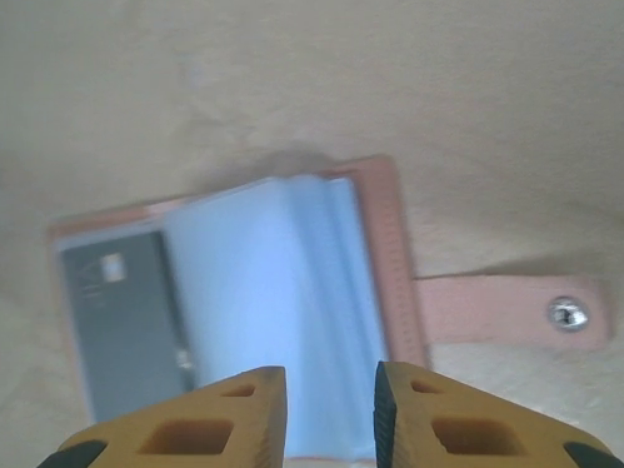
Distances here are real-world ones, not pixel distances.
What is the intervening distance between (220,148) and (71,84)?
8.0 cm

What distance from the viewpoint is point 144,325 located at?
203 mm

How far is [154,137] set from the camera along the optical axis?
0.648ft

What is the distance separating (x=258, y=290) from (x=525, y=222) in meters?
0.092

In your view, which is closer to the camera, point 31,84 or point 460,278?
point 460,278

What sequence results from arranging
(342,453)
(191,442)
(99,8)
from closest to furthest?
1. (191,442)
2. (342,453)
3. (99,8)

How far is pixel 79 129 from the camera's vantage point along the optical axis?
0.213 metres

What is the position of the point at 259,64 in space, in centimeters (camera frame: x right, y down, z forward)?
(-1.9, -6.1, 17.4)

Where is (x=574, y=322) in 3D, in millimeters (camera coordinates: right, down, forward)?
(79, 26, 145)

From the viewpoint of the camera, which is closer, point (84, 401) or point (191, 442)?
point (191, 442)

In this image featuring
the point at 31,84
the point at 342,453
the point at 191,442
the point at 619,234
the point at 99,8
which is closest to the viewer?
the point at 191,442

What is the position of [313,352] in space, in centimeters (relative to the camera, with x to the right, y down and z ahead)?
(0.1, 4.0, 17.1)

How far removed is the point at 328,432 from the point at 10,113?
19.9cm

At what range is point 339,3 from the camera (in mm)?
159

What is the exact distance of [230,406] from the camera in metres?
0.076

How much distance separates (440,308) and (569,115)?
0.070 m

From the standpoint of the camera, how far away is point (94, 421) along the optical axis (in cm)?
22.9

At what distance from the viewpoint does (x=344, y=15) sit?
159 millimetres

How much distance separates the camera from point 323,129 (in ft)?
0.553

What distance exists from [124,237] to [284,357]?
0.082 m

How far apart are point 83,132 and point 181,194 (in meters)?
0.057

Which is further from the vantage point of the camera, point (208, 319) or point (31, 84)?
point (31, 84)

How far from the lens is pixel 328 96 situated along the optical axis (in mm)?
166
